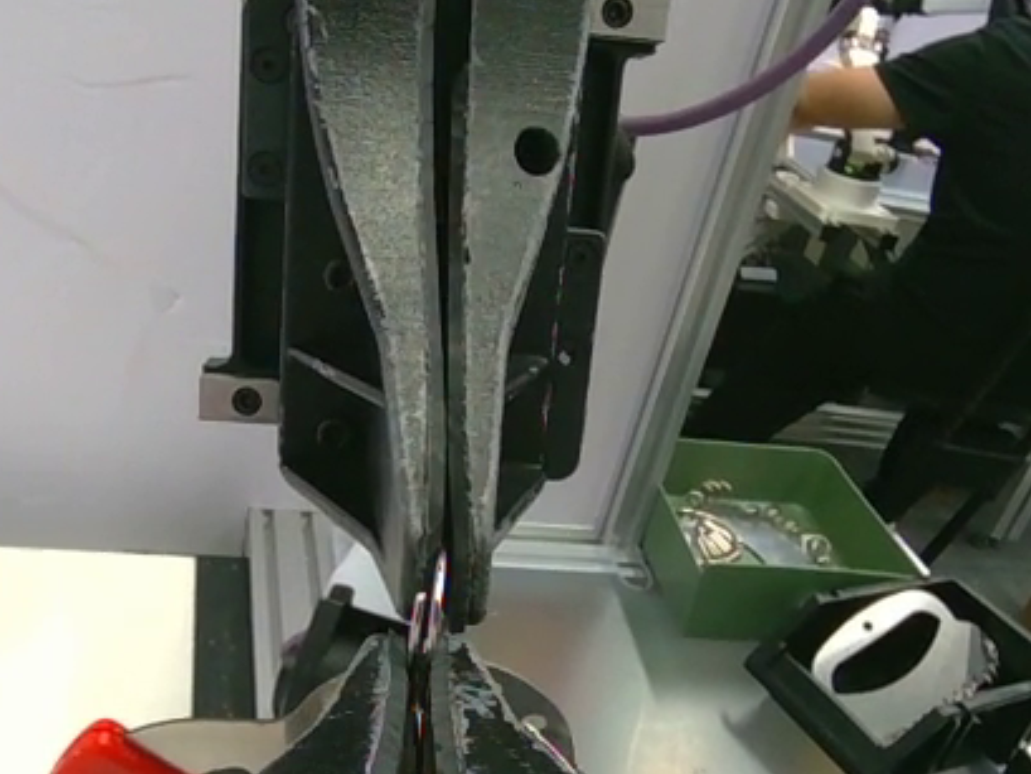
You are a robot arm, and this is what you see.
Q1. If the camera pans right, does the green bin at (x=734, y=598) leave the frame later or earlier than whatever is at the centre right now?
A1. Later

Q2. Would a small pan to the left move the black holder at (x=979, y=729) closer to the edge of the picture?
A2. Yes

Q3. For someone behind the camera facing the same way, is the black holder at (x=979, y=729) on their left-hand side?
A3. No

